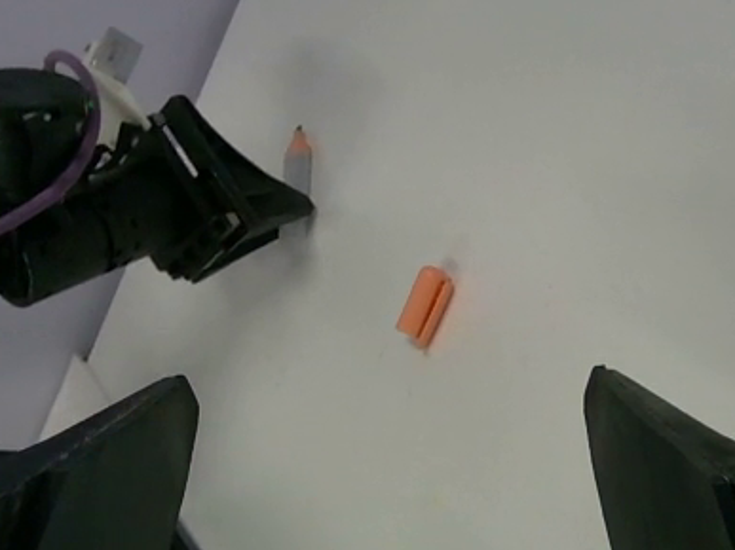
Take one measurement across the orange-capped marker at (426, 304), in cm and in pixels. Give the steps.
Physical size ≈ 3.9 cm
Edges: (412, 335), (442, 270)
Apparent size = √((442 - 412)² + (335 - 270)²) = 72 px
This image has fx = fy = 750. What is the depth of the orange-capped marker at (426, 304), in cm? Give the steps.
Distance = focal length × physical size / apparent size = 750 × 3.9 / 72 = 40.6 cm
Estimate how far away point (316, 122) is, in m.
0.577
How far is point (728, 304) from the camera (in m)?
0.302
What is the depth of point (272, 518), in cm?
47.6
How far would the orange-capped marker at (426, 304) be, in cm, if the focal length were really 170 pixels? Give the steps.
Distance = focal length × physical size / apparent size = 170 × 3.9 / 72 = 9.2 cm
